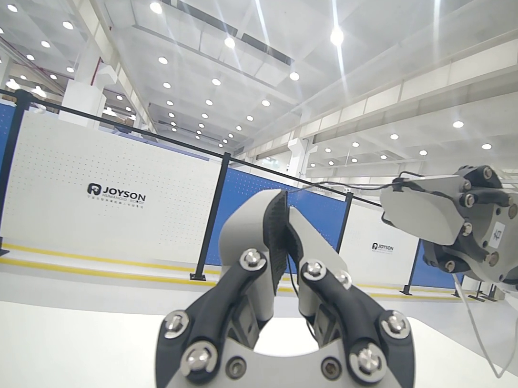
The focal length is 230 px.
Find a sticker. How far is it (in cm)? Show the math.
Pixel: (498, 231)
Opposite edges: (492, 247), (501, 222)
Apparent size = √((501 - 492)² + (247 - 222)²) = 27 px
Actual size ≈ 1.9 cm
Depth = focal length × actual size / apparent size = 230 × 1.9 / 27 = 16.2 cm
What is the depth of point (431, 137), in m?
5.151
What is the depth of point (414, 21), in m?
3.518
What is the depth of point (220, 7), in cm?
372.7
